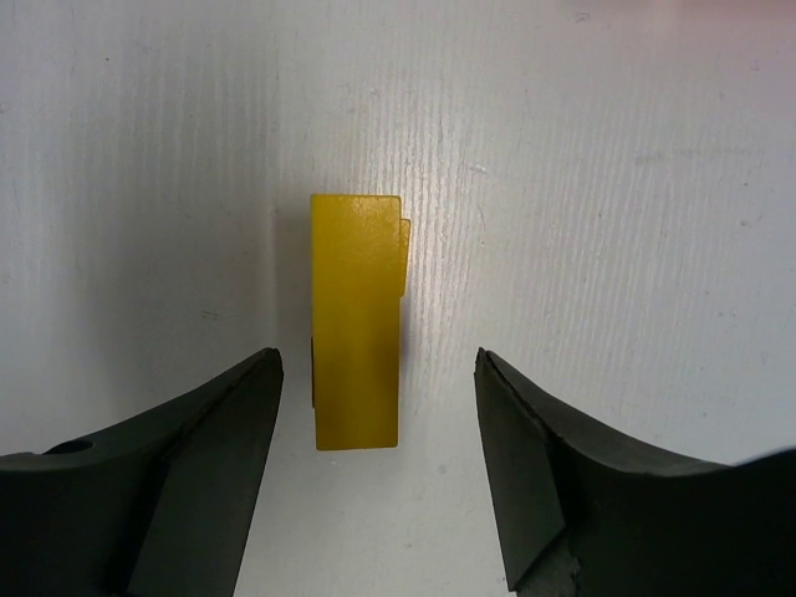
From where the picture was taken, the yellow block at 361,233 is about 13.4 centimeters away.
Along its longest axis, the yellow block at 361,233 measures 7.4 centimeters.
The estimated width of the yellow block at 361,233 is 2.5 centimeters.
